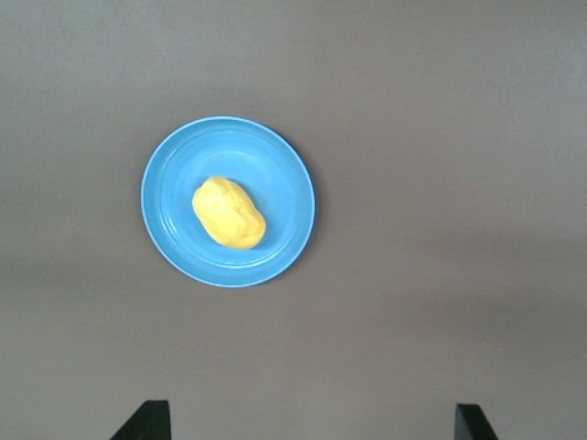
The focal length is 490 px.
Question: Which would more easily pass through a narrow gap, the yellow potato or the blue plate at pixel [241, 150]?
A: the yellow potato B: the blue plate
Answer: A

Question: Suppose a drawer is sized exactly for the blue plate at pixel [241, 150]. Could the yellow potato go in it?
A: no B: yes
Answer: B

